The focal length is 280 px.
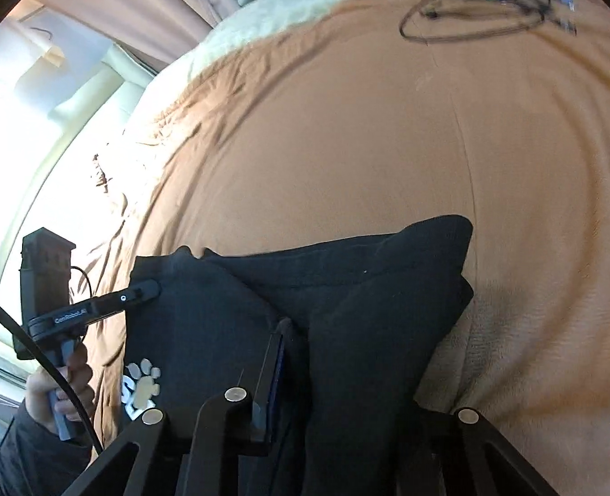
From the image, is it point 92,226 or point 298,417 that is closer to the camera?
point 298,417

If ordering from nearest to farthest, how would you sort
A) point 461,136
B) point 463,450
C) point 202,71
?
point 463,450 < point 461,136 < point 202,71

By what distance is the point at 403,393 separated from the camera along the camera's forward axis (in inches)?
2.96

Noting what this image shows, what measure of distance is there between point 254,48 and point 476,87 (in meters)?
0.582

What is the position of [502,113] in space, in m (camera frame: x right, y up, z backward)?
(0.117, 0.084, -0.121)

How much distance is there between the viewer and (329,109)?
8.67 inches

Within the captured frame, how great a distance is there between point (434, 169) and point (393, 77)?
0.412 feet

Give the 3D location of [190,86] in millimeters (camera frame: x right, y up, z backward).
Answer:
(-285, 407, -565)

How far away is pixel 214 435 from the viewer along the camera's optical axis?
0.188 ft

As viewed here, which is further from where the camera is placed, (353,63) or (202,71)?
(202,71)

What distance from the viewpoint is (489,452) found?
4.6cm

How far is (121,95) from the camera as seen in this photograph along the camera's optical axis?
1137mm

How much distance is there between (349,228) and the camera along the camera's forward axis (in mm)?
141

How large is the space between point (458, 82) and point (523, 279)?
158 mm

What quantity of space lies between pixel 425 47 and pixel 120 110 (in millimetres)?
1673

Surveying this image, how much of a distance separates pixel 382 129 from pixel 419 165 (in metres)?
0.049

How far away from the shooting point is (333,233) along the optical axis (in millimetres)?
146

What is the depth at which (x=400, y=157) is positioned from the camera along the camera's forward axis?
0.148 meters

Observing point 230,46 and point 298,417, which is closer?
point 298,417

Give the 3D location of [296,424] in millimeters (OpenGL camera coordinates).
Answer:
(-3, -66, -90)

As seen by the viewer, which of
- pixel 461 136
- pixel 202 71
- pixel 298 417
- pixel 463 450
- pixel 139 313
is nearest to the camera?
pixel 463 450

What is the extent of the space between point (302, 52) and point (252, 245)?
1.166ft

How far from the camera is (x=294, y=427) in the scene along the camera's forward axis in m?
0.089
